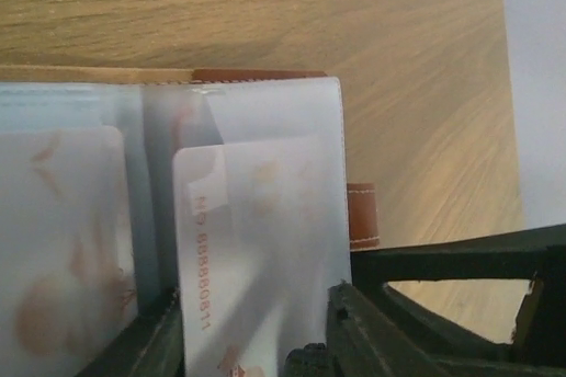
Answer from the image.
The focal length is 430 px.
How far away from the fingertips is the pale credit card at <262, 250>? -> Approximately 1.4 cm
